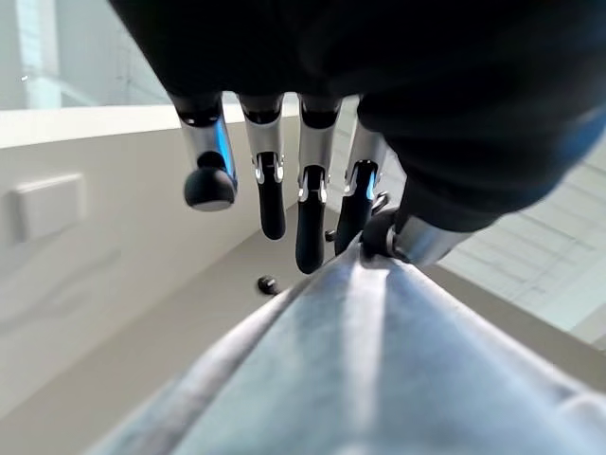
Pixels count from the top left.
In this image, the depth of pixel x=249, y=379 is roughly 4.0 inches.
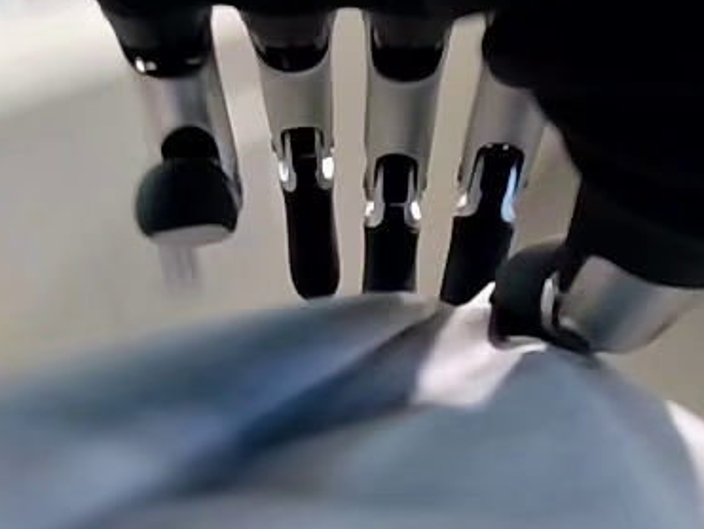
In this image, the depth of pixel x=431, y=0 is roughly 2.7 inches.
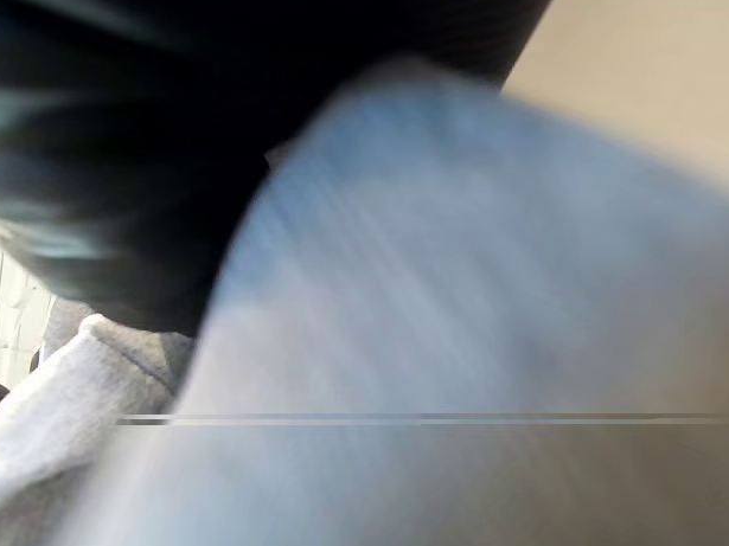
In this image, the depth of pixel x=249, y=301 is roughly 2.6 inches.
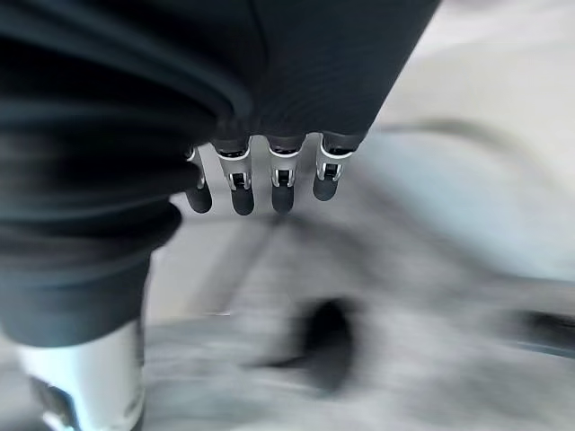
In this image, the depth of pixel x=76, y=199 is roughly 1.9 inches.
